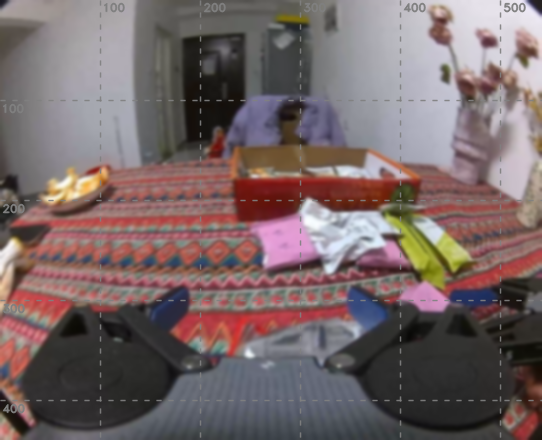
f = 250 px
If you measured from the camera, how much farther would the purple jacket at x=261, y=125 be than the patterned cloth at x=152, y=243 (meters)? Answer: 0.88
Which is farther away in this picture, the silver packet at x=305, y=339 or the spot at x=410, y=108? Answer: spot at x=410, y=108
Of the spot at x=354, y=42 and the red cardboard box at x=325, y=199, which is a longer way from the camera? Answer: spot at x=354, y=42
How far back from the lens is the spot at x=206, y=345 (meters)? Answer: 0.20
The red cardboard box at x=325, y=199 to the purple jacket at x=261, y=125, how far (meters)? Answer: 0.96
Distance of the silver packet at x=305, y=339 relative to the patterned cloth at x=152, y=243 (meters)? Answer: 0.26
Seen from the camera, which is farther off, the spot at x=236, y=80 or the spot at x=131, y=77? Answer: spot at x=236, y=80
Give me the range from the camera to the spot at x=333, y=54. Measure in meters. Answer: 1.87
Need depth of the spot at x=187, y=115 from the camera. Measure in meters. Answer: 4.29
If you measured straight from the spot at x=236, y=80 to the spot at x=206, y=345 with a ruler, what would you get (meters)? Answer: 4.82
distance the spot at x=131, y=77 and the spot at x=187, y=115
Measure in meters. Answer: 2.33
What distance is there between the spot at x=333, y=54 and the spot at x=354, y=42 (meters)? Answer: 0.47
